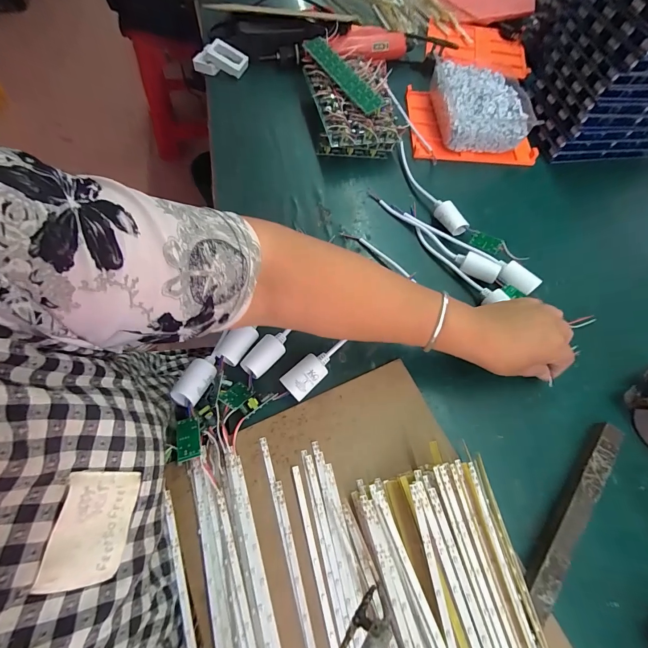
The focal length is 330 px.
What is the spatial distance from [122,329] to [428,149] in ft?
1.642

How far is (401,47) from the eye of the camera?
604 millimetres

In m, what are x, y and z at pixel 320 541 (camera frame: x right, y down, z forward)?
(-0.003, 0.189, 0.290)

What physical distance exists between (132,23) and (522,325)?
5.432 ft

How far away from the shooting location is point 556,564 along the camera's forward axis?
0.922ft

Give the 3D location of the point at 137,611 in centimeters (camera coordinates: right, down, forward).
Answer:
(-11.7, 18.1, 21.0)

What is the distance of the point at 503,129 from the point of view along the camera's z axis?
0.488 m

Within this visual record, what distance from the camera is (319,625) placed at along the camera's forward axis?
0.265 metres

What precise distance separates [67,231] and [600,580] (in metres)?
0.535

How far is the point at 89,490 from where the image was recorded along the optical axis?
191 millimetres

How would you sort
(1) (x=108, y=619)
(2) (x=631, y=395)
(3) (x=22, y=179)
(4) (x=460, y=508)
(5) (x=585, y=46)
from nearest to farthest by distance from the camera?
1. (3) (x=22, y=179)
2. (1) (x=108, y=619)
3. (4) (x=460, y=508)
4. (2) (x=631, y=395)
5. (5) (x=585, y=46)

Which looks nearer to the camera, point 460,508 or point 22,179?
point 22,179

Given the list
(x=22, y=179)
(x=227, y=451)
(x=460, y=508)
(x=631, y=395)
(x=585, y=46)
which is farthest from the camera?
(x=585, y=46)

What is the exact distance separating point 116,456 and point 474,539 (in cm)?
26.8

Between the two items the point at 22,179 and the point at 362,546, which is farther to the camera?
the point at 362,546

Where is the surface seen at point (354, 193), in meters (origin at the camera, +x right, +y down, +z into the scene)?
(0.045, -0.190, 0.486)

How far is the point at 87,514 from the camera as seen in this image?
191 mm

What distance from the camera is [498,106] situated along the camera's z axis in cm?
50.3

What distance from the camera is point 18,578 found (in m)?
0.166

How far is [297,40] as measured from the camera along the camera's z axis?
58.1 cm

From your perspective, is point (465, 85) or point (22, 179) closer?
point (22, 179)

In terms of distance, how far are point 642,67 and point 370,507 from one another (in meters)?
0.602

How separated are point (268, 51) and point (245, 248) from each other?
0.557 m
